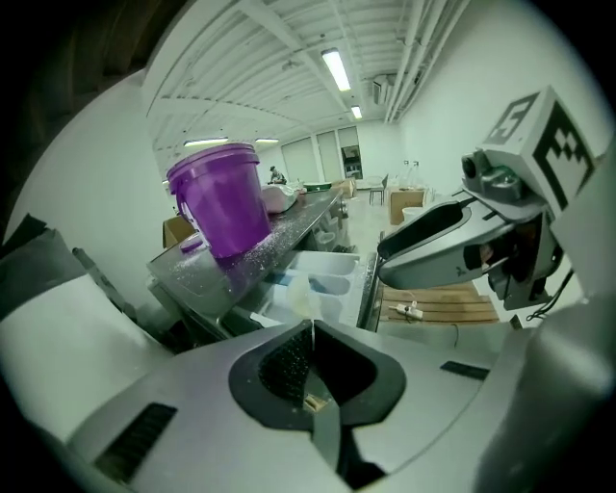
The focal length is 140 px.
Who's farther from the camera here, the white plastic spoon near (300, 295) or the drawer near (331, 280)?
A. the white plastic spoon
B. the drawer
B
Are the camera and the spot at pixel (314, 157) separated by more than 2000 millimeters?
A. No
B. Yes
B
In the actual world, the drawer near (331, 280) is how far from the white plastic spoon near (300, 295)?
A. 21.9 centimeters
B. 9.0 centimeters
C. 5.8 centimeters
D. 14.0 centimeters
B
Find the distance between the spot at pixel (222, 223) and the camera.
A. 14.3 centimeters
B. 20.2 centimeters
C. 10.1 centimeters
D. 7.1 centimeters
B
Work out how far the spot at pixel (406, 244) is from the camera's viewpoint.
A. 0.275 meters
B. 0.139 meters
B
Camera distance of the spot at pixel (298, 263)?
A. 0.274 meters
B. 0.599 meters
A
